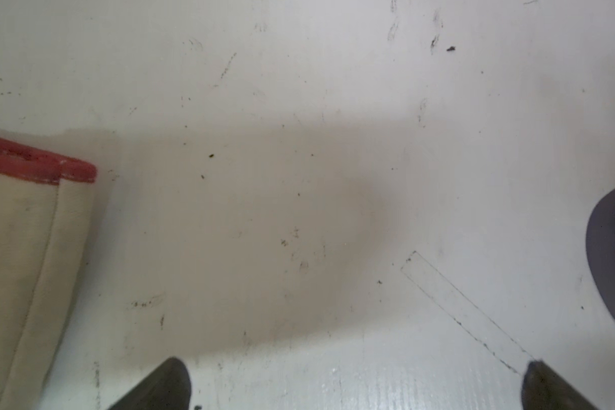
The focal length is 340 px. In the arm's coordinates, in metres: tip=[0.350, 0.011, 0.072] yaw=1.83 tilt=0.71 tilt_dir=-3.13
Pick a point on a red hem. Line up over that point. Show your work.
Red hem: at (2, 157)
Spot straight below the gripper: (326, 340)
Gap right in the picture: about -0.125 m
Gap up in the picture: about 0.067 m
Picture right, in the arm's axes = (cos(yaw), sin(yaw)) = (cos(1.83), sin(1.83)) = (-0.256, 0.967)
Picture up, in the arm's axes = (-sin(yaw), cos(yaw)) = (-0.967, -0.256)
Move = gap right * picture right + gap up * picture up = -0.125 * (-0.256, 0.967) + 0.067 * (-0.967, -0.256) = (-0.033, -0.138) m
Goal = tip + move = (0.350, 0.011) + (-0.033, -0.138) = (0.317, -0.127) m
Distance to move = sqrt((-0.033)^2 + (-0.138)^2) = 0.142 m
Lined up already (within 0.02 m)? 0.142 >= 0.02, so no
